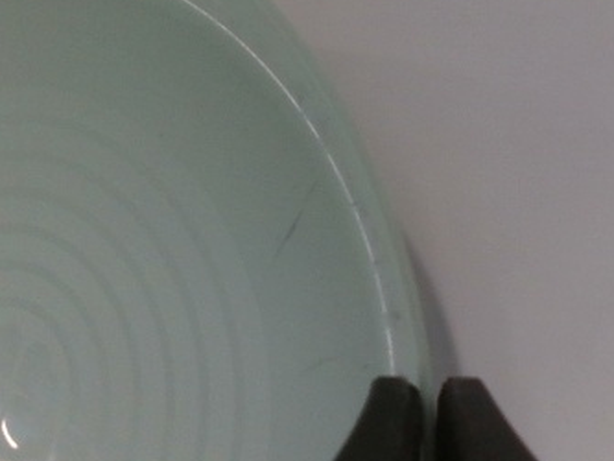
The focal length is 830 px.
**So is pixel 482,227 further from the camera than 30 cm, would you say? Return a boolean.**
False

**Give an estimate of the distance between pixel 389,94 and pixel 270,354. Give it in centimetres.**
Looks like 7.7 cm.

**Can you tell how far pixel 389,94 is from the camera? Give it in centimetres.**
Depth: 21.3 cm.

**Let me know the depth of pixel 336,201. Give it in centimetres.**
17.5 cm from the camera.

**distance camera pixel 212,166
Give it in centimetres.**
17.8 cm or so.

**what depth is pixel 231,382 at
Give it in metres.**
Close to 0.177 m.

